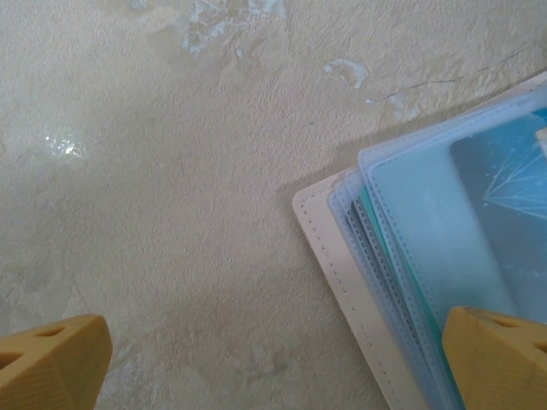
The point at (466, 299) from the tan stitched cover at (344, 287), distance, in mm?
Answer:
Approximately 35 mm.
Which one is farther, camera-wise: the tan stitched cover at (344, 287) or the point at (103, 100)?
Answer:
The point at (103, 100), it's more distant.
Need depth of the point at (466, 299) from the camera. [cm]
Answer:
Maybe 9.6 cm.
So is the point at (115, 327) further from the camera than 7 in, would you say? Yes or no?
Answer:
no
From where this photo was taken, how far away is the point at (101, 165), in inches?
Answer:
5.1 in from the camera.
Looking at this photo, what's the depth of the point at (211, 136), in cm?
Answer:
The camera is 12.4 cm from the point at (211, 136).
